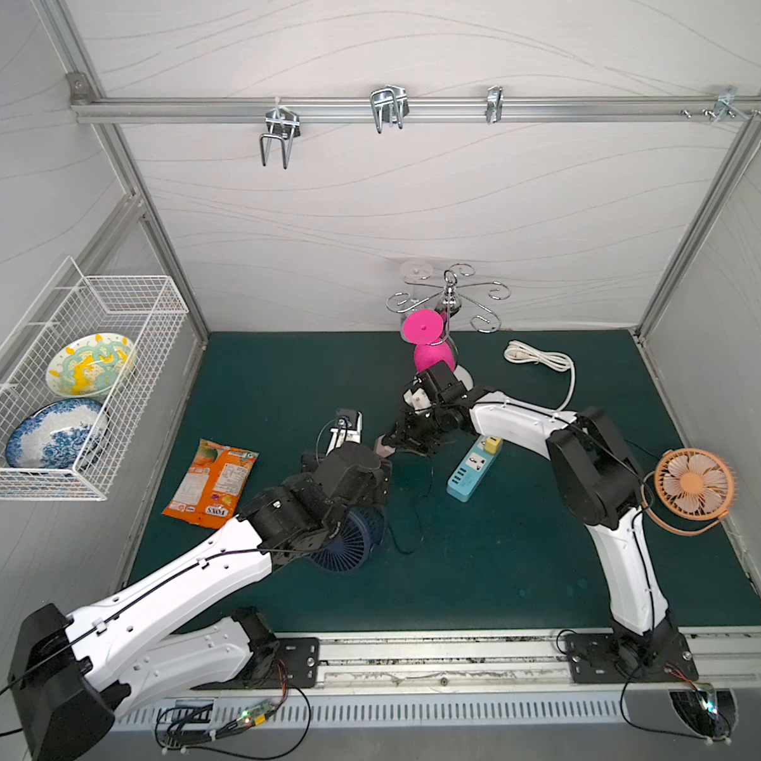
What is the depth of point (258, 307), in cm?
121.5
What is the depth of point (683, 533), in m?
0.886
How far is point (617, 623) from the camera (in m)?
0.674
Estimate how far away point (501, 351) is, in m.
1.176
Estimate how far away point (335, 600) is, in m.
0.811
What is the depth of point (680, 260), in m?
1.081
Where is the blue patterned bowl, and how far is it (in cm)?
(59, 434), 64.2 cm
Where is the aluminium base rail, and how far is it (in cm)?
(351, 661), 76.4 cm
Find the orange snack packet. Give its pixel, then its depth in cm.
(215, 479), 93.5 cm
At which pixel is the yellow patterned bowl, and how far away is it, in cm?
(89, 366), 71.6 cm
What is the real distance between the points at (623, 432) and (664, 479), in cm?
41.5
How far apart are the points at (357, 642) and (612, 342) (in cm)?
93.4
